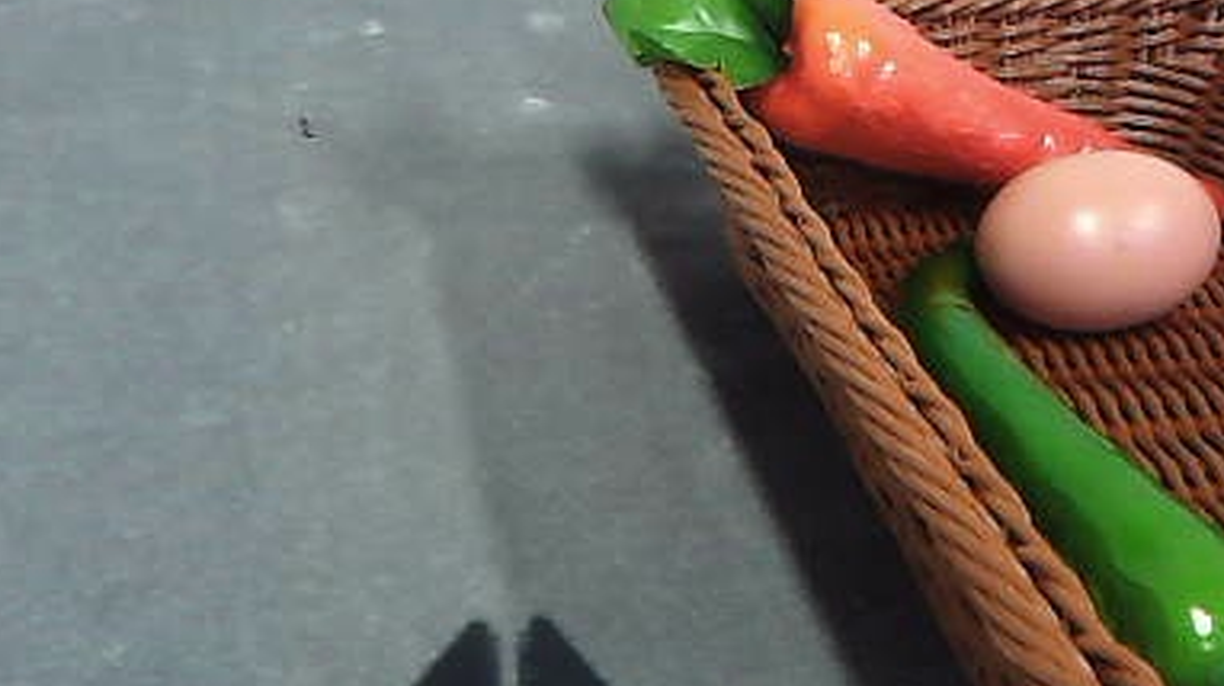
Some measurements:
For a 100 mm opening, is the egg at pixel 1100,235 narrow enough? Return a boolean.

true

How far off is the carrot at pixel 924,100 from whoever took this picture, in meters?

0.376 m

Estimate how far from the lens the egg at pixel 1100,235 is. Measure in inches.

13.5 in

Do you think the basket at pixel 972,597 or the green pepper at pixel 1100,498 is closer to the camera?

the basket

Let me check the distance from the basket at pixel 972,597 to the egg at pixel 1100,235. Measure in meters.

0.157 m

